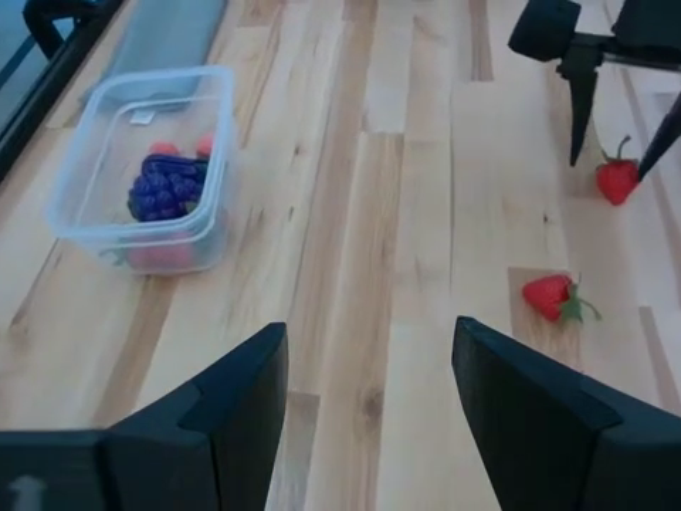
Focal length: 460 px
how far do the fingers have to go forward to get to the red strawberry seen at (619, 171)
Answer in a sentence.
Projected onto the approach axis, the distance from the fingertips to the red strawberry seen at (619, 171) comes to 27.4 centimetres.
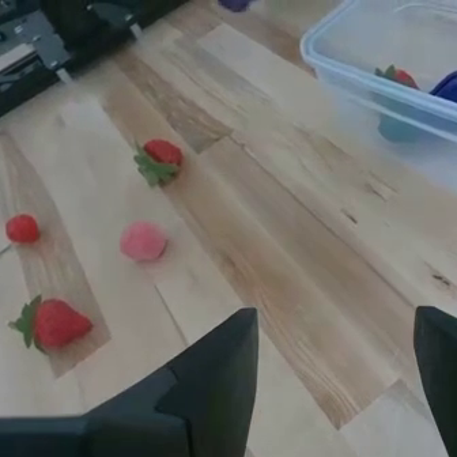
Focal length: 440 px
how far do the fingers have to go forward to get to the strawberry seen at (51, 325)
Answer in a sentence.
Projected onto the approach axis, the distance from the fingertips to the strawberry seen at (51, 325) comes to 16.4 centimetres.
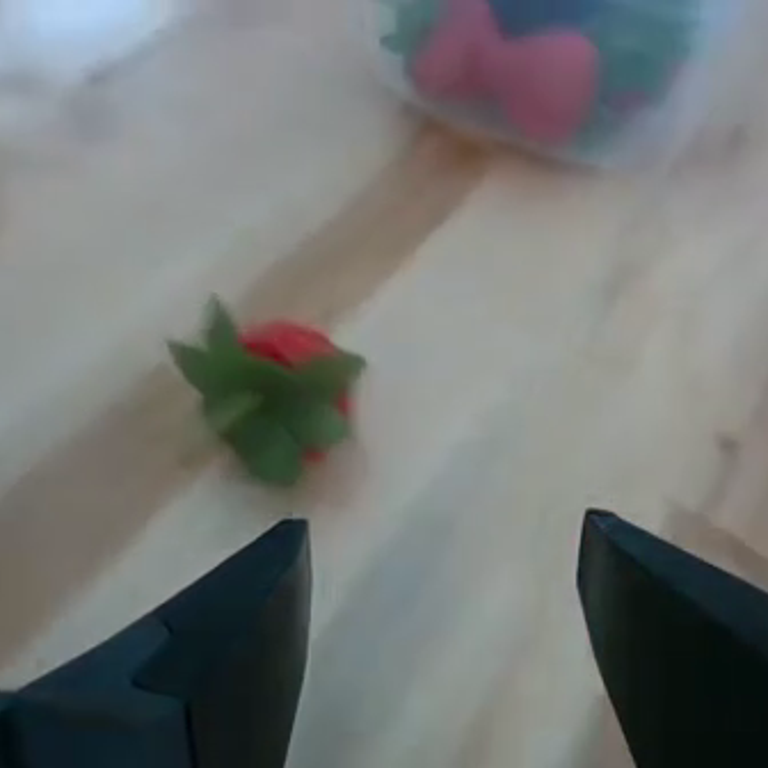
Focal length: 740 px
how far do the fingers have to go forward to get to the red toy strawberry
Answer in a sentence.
Projected onto the approach axis, the distance from the fingertips to the red toy strawberry comes to 4.7 centimetres.
